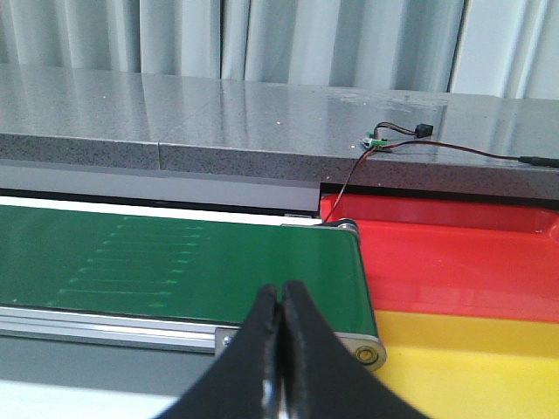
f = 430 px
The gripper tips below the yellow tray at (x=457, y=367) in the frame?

No.

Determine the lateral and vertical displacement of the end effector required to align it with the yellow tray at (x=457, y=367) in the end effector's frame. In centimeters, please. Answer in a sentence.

It needs 14.6 centimeters to the right and 18.6 centimeters down.

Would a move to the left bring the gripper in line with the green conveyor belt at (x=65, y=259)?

Yes

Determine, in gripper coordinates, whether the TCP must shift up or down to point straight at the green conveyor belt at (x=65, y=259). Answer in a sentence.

For pointing at the green conveyor belt at (x=65, y=259), the required vertical shift in the gripper frame is down.

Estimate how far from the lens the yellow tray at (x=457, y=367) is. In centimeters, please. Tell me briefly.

Maybe 36.1 centimeters.

